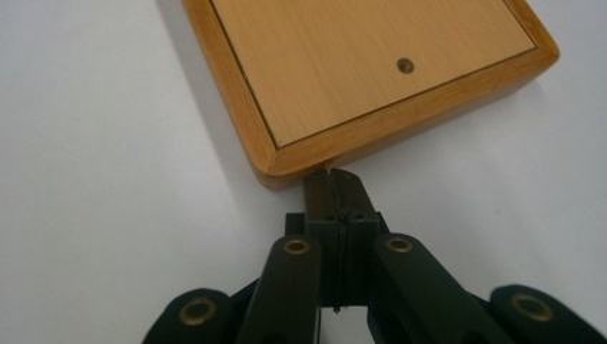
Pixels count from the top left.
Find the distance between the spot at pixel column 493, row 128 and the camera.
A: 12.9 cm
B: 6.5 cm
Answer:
A
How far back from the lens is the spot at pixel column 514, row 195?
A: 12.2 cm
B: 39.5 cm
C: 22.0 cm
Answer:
A
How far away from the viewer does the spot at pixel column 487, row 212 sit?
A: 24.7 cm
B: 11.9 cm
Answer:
B
